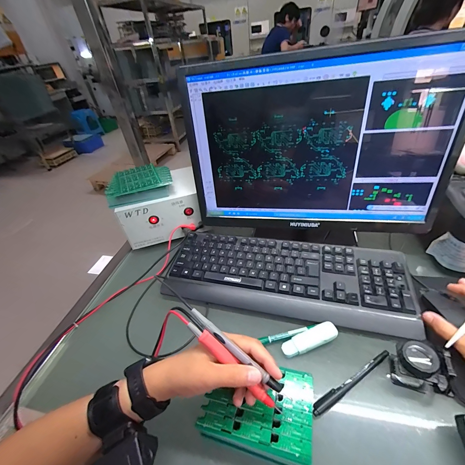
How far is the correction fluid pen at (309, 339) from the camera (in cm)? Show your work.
Edges: (282, 351), (336, 327)
True size across the line of sight ≈ 9.0 cm
Size in pixels = √((336 - 282)² + (351 - 327)²) = 59 px
Focal length ≈ 240 px
Depth = focal length · true size / size in pixels = 240 · 9.0 / 59 = 36.6 cm
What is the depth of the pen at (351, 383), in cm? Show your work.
Edges: (312, 413), (388, 352)
True size across the line of sight ≈ 13.1 cm
Size in pixels = √((388 - 312)² + (413 - 352)²) = 97 px
Depth = focal length · true size / size in pixels = 240 · 13.1 / 97 = 32.4 cm
